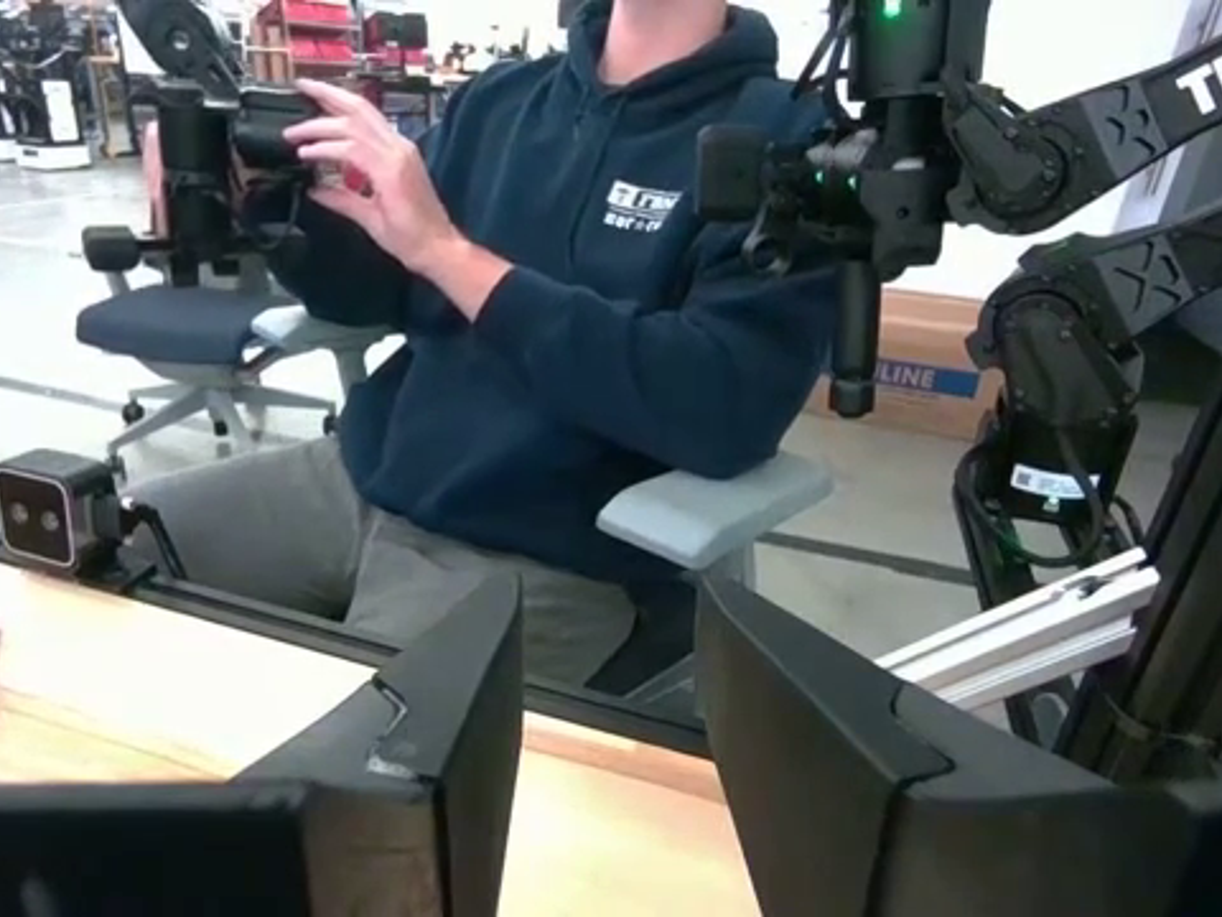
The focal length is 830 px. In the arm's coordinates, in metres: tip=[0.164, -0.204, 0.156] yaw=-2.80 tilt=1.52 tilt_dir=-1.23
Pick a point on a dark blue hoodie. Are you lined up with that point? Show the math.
Dark blue hoodie: pixel (627, 370)
Spot straight below the gripper: below the picture
Gap right in the picture ≈ 0.047 m
Gap up in the picture ≈ 0.406 m
Picture right, in the arm's axes = (cos(yaw), sin(yaw)) = (cos(-2.80), sin(-2.80)) = (-0.942, -0.335)
Picture up, in the arm's axes = (-sin(yaw), cos(yaw)) = (0.335, -0.942)
Move = gap right × picture right + gap up × picture up = 0.047 × (-0.942, -0.335) + 0.406 × (0.335, -0.942) = (0.092, -0.398) m
Goal = tip + move = (0.164, -0.204) + (0.092, -0.398) = (0.256, -0.602) m
Length of the move = √(0.092² + (-0.398)²) = 0.408 m
Lined up (within 0.02 m)? 0.408 ≥ 0.02, so no
